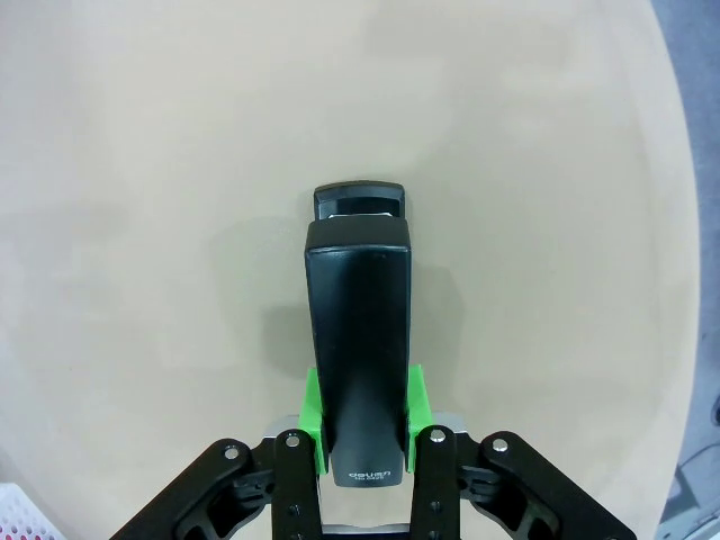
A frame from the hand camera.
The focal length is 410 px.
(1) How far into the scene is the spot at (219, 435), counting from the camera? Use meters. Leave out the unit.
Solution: 0.188
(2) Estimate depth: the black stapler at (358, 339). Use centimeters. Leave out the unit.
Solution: 10.6
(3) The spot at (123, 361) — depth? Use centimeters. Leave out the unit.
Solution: 17.4
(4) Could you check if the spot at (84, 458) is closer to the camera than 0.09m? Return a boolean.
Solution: False
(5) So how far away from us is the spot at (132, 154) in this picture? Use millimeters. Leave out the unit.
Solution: 141
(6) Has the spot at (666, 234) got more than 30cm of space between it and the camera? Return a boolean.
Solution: False
